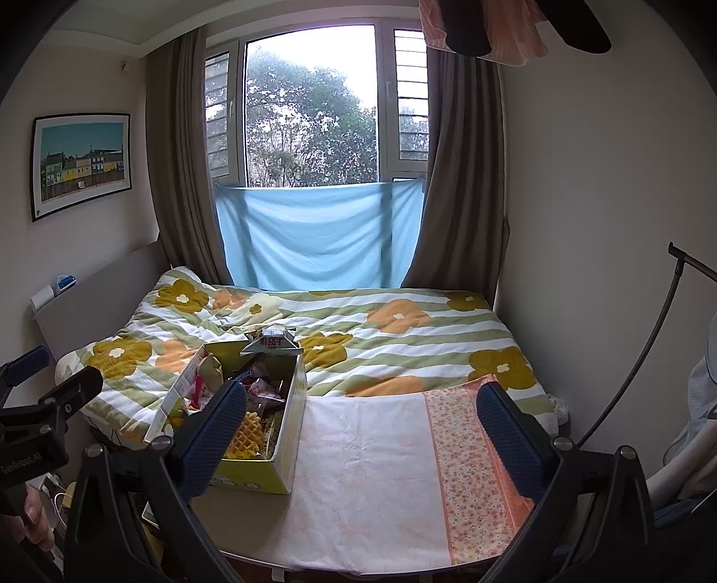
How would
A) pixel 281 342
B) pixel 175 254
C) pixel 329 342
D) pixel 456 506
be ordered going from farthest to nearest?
pixel 175 254 > pixel 329 342 > pixel 281 342 > pixel 456 506

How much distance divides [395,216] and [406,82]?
3.158 feet

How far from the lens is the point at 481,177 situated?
1271 mm

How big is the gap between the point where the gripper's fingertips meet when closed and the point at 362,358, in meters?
0.86

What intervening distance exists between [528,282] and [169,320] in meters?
1.74

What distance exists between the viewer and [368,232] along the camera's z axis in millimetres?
1602

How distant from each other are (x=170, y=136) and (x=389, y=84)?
147.5cm

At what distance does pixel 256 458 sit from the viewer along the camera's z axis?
333 mm

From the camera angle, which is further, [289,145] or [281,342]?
[289,145]

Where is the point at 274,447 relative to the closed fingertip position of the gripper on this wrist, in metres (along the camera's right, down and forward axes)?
(-0.131, 0.178, 0.236)

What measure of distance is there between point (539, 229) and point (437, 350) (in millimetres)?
756

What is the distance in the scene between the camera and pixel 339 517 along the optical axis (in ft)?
1.10

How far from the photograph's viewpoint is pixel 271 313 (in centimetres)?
126.0

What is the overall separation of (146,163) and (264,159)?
2.984ft

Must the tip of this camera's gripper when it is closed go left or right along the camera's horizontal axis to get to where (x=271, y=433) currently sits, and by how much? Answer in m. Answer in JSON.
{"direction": "left", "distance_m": 0.140}

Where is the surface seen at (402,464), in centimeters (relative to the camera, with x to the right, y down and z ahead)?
(7.6, 28.0, 42.4)

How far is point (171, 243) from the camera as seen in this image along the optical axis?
1445 millimetres

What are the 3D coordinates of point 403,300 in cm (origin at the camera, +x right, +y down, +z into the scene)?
(21.5, -2.8, 133.7)

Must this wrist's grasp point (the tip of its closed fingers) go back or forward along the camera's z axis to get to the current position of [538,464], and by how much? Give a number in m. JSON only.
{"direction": "back", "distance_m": 0.064}

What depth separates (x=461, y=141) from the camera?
121.7 centimetres

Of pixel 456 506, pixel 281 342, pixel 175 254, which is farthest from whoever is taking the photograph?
pixel 175 254

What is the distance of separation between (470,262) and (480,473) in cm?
127.0

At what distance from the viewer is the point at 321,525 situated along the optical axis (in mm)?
319

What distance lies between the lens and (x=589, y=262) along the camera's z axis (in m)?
0.71

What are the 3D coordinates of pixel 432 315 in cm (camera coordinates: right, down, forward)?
(33.1, 4.3, 121.6)

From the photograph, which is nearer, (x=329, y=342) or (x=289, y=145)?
(x=329, y=342)
